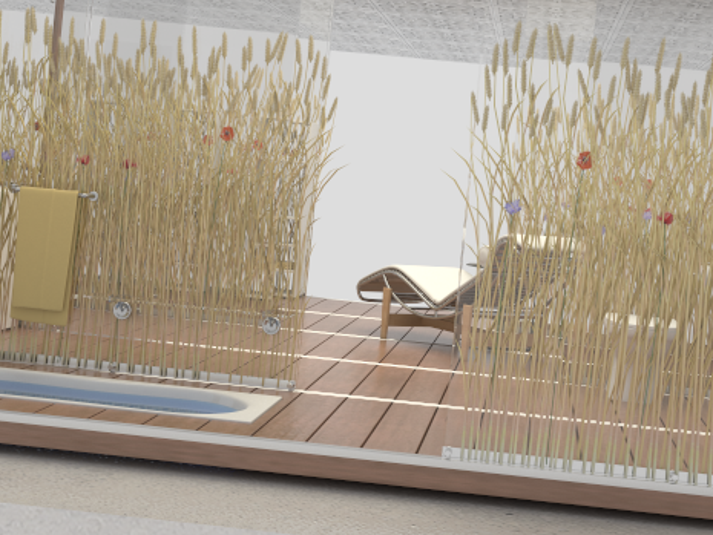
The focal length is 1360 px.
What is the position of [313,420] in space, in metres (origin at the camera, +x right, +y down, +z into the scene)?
(-0.18, 0.66, 5.93)

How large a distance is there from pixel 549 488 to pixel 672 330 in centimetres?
77

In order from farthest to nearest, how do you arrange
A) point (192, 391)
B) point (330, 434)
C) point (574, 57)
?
1. point (192, 391)
2. point (330, 434)
3. point (574, 57)

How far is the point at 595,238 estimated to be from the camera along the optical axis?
5.19 metres

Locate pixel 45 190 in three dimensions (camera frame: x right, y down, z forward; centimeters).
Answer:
(-149, -37, 667)

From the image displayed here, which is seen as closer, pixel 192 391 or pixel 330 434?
pixel 330 434

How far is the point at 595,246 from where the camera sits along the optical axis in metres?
5.19

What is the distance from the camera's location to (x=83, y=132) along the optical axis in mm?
6719

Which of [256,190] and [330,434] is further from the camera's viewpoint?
[256,190]

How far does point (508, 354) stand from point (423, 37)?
37.0 feet

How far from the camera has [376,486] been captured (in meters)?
5.52

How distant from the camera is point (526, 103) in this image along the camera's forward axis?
5194mm

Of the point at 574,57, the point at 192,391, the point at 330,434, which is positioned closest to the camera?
the point at 574,57

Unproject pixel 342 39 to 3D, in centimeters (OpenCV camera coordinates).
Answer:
(-18, -292, 1730)

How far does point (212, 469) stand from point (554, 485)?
1375 millimetres

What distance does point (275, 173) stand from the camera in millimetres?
6606

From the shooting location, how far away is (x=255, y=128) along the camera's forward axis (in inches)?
260

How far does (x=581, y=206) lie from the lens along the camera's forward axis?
5189mm

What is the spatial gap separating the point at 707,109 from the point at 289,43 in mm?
2270

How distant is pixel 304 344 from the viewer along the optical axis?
8.51 meters

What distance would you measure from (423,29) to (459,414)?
1051 centimetres

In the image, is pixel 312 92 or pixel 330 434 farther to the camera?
pixel 312 92

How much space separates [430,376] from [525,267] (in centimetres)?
243
